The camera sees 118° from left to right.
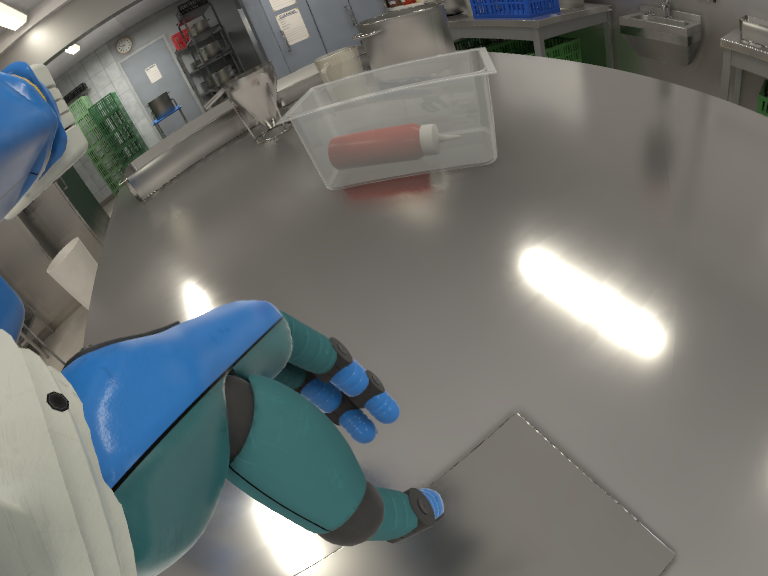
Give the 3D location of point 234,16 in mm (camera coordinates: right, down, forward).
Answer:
(-2623, -4763, 4948)

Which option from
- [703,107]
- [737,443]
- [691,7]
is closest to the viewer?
[737,443]

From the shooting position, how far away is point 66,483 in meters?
0.032

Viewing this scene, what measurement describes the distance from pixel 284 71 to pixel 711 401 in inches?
129.72

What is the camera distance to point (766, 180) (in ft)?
1.080

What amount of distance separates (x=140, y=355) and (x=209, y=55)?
5.504m

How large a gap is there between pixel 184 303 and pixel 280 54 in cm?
278.5

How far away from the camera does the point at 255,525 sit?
263mm

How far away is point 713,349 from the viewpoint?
237 millimetres

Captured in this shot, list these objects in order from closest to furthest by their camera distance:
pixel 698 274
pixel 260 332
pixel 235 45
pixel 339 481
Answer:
pixel 339 481 → pixel 260 332 → pixel 698 274 → pixel 235 45

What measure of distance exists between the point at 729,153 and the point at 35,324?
463.9cm

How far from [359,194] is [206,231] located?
1.076 ft

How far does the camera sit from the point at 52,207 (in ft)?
8.083

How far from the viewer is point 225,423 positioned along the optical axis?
69mm

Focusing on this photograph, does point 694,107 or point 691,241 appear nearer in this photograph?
point 691,241

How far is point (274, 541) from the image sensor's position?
0.250 m

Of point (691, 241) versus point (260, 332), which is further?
point (691, 241)

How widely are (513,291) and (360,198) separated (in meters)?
0.302

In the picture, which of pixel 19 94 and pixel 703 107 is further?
pixel 703 107

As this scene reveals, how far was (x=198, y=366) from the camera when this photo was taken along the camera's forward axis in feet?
0.233

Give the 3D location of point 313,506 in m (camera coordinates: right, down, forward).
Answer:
(-0.017, 0.054, 0.080)

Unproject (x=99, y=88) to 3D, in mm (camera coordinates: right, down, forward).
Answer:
(-4749, -3330, 4296)

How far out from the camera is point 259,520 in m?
0.266
